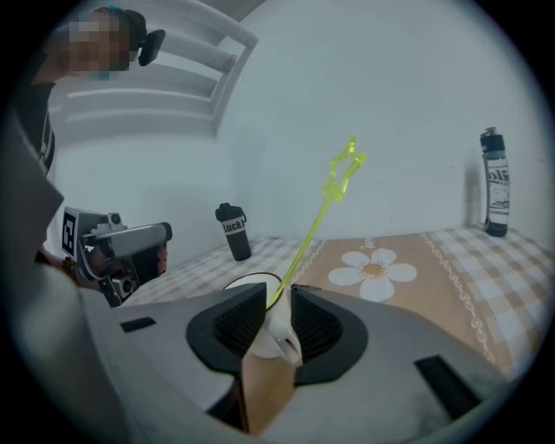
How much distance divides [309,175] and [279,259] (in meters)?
0.314

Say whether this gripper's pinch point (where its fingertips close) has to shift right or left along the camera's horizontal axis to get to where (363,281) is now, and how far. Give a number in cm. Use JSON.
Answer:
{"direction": "right", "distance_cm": 17.6}

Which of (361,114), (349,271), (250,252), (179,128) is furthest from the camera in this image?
(179,128)

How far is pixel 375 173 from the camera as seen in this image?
0.328m

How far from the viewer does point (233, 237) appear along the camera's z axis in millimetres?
448

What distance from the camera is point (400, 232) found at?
1.048 ft

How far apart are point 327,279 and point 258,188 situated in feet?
1.647

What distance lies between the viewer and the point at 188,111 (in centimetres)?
60.4

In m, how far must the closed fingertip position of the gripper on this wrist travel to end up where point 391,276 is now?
0.255

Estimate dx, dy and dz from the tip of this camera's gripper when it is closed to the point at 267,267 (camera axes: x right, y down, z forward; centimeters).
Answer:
(-2.5, 8.8, 27.6)

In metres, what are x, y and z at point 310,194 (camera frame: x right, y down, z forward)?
(0.119, -0.099, 0.476)

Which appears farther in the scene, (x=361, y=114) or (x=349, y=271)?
(x=361, y=114)

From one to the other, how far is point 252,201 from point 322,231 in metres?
0.380

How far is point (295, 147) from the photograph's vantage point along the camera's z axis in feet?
1.503

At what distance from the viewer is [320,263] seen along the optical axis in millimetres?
329

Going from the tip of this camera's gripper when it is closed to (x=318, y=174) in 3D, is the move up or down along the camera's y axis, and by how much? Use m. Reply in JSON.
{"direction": "up", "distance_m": 0.216}

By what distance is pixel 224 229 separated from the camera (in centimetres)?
44.7

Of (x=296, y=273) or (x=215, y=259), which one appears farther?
(x=215, y=259)

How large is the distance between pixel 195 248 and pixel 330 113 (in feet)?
2.825

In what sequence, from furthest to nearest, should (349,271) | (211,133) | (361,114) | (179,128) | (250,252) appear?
1. (211,133)
2. (179,128)
3. (250,252)
4. (361,114)
5. (349,271)

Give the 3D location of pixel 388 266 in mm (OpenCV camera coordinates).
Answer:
(240, 99, 225)

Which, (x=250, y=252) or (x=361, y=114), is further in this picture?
(x=250, y=252)

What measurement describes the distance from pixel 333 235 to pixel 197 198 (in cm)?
71.8

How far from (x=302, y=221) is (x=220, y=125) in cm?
78.3

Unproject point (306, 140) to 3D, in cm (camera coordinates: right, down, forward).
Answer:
(10.3, -29.3, 42.4)

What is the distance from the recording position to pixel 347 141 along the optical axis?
349 mm

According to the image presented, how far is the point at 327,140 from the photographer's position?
38.4cm
